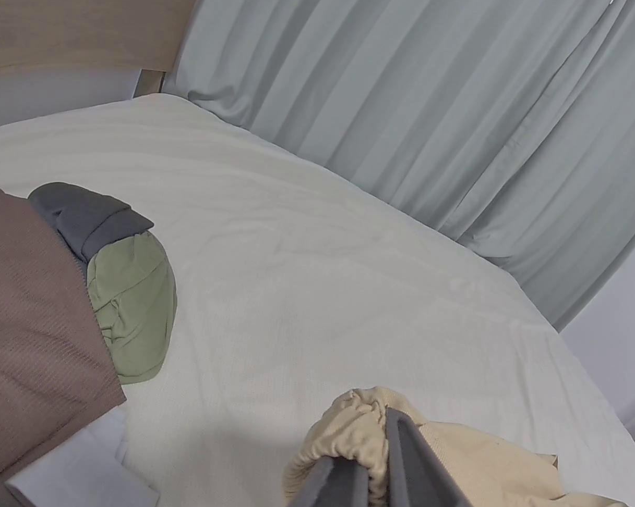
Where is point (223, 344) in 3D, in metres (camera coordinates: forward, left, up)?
(0.265, 0.098, -0.090)

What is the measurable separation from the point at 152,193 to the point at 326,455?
18.25 inches

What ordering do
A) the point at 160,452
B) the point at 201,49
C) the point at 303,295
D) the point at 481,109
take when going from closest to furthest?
1. the point at 160,452
2. the point at 303,295
3. the point at 201,49
4. the point at 481,109

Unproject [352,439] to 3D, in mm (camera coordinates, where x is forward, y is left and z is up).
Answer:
(65, -8, -52)

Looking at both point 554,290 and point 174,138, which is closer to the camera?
point 174,138

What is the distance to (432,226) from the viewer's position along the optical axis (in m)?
1.261

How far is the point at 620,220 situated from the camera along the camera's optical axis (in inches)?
40.42

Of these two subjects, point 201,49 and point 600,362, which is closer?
point 201,49

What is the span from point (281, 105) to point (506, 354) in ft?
3.736

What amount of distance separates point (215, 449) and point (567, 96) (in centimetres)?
157.9

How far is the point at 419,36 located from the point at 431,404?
1.203 m

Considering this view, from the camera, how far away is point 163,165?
492mm

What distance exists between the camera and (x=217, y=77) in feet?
3.036

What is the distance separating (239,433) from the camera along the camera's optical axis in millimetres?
197

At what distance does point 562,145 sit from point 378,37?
99.1 cm

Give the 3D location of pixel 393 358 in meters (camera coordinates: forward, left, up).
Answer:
(0.346, -0.102, -0.145)

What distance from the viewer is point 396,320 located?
425 millimetres

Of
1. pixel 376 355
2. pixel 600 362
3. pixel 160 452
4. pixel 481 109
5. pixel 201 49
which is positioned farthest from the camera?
pixel 600 362

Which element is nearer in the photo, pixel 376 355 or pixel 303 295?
pixel 376 355

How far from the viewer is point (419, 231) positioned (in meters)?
1.033

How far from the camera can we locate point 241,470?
172 millimetres

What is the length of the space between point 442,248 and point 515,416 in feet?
2.425

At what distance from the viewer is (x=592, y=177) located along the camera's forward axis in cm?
95.8
